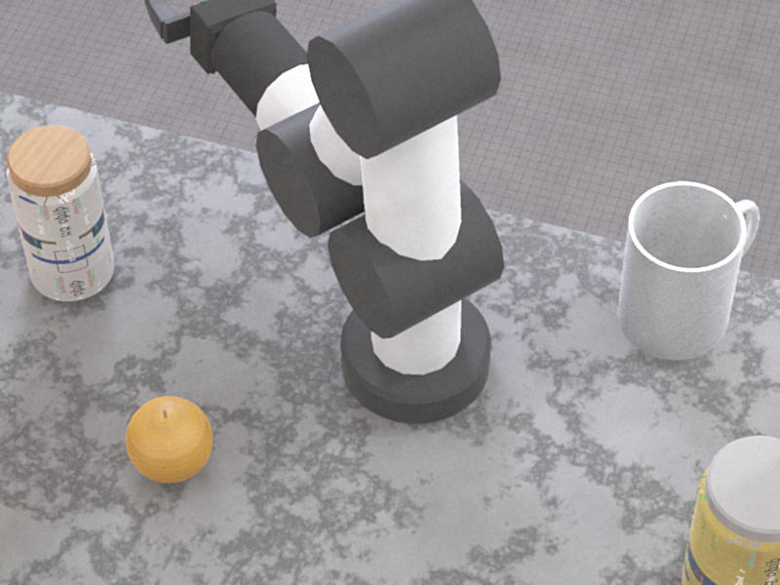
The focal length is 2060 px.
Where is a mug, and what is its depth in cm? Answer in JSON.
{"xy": [676, 295], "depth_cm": 158.3}
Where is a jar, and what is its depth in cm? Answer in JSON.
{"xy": [59, 213], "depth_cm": 159.6}
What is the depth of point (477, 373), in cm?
160.2
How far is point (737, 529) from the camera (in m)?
1.395
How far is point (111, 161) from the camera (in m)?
1.784
